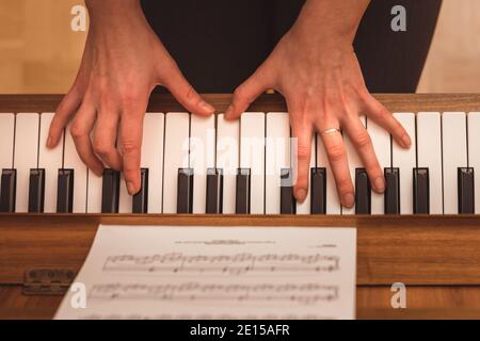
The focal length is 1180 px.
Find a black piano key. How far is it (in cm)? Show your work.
Location: (466, 191)
Edge pixels: (465, 167), (466, 213)
Span in pixels = sqrt((466 - 465)^2 + (213 - 167)^2) = 46 px
Actual span: about 4.3 cm
Depth = focal length * actual span / span in pixels = 1180 * 4.3 / 46 = 110.3 cm
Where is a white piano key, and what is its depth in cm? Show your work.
Location: (431, 156)
Edge pixels: (427, 113), (437, 213)
Span in pixels = sqrt((437 - 427)^2 + (213 - 113)^2) = 100 px
Actual span: about 9.7 cm
Depth = focal length * actual span / span in pixels = 1180 * 9.7 / 100 = 114.5 cm
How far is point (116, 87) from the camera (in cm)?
116.4
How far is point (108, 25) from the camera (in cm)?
118.7
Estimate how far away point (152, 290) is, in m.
1.01
